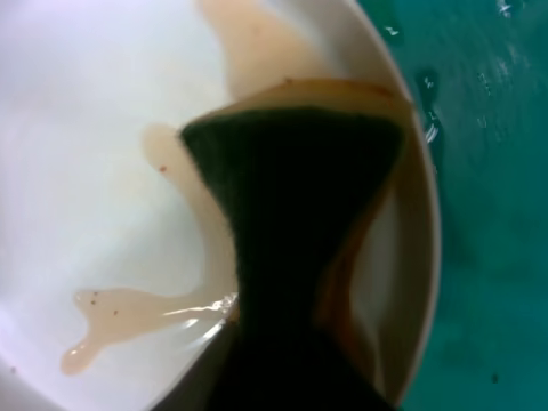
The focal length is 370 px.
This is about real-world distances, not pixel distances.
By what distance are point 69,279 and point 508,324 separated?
0.14 metres

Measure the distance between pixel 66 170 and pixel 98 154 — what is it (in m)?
0.01

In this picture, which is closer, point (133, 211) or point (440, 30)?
point (440, 30)

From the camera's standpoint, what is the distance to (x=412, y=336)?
0.347 feet

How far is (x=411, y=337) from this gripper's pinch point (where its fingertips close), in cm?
4.2

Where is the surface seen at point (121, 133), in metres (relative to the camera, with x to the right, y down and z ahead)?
(-0.049, -0.023, 0.118)

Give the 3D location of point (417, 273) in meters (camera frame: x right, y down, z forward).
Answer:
(0.040, 0.019, 0.104)

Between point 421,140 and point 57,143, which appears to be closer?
point 421,140

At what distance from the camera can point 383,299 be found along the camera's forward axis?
10.7 cm

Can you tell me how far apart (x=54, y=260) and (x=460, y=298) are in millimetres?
134

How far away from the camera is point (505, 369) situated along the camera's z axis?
10.7 centimetres

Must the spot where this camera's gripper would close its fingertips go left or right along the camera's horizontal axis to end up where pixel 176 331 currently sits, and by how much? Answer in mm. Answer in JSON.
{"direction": "left", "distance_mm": 32}

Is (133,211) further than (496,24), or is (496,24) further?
(133,211)

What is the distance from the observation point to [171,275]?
122 mm

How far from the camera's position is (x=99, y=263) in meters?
0.13

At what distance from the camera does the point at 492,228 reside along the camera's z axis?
0.10 meters

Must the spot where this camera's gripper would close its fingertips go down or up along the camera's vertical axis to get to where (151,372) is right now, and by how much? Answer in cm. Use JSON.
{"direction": "down", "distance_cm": 2.4}

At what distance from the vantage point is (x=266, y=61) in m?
0.10

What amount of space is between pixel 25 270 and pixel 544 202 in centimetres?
16.8

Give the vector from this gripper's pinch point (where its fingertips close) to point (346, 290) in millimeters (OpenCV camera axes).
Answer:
(21, -10, 12)

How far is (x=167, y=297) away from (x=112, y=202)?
0.119 ft

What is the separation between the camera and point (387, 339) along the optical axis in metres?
0.11

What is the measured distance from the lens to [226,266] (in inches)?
4.58

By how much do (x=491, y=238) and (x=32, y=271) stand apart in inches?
5.97

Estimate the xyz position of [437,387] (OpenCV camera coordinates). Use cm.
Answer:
(5.0, 5.5, 11.2)
